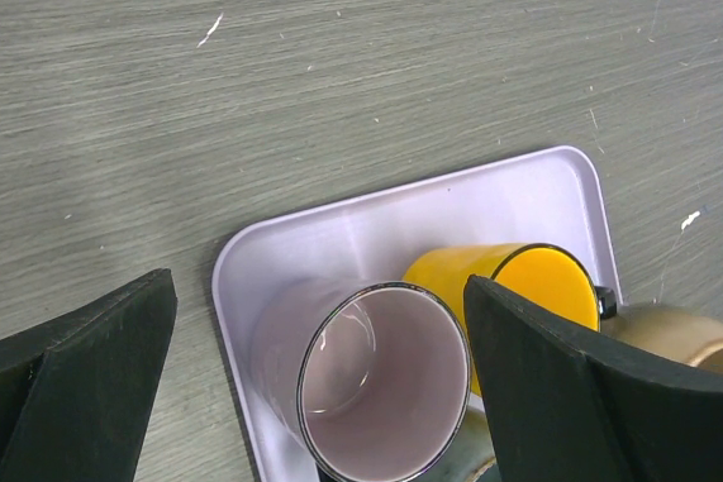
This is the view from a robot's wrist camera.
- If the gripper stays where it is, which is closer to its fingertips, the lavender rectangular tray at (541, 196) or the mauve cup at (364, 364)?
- the mauve cup
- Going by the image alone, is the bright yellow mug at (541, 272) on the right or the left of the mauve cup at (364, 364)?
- right
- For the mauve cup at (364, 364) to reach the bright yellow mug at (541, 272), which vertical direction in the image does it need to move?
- up
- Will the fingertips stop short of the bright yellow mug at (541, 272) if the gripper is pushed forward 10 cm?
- no
